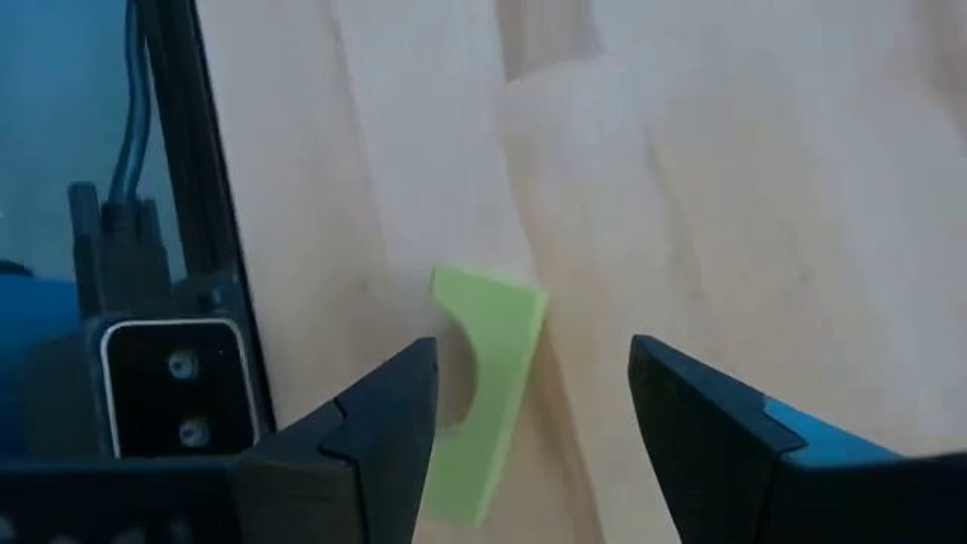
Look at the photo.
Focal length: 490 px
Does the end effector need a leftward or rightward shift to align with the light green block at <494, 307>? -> Left
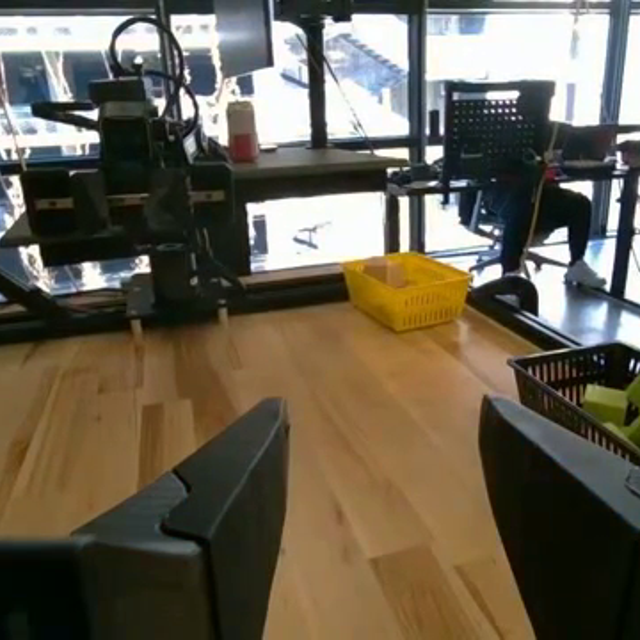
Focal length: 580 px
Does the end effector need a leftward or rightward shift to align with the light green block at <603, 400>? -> Right
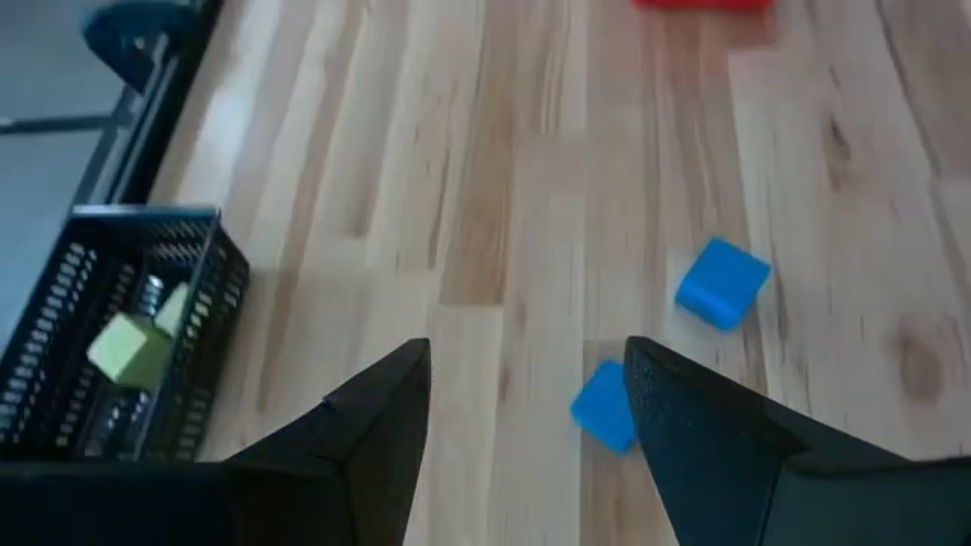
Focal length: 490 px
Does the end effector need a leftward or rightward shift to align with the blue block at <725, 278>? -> Right
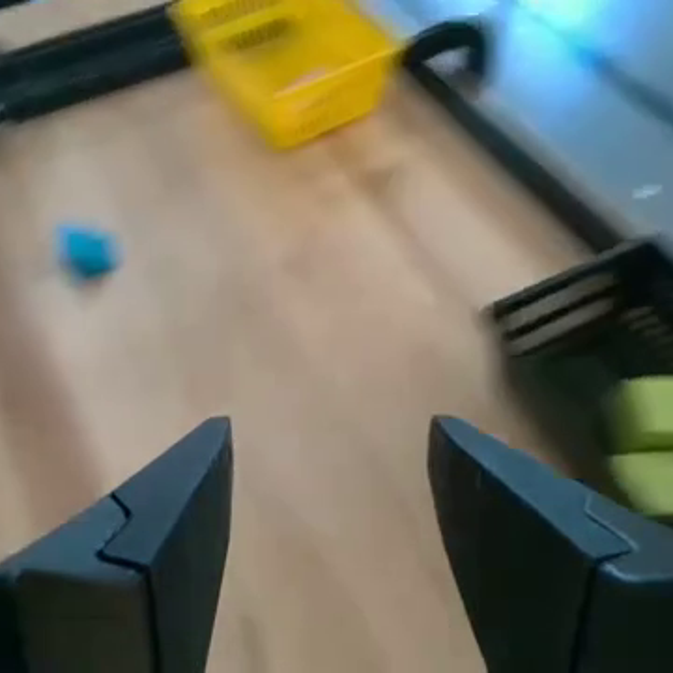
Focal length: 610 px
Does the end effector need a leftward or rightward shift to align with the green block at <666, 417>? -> Right
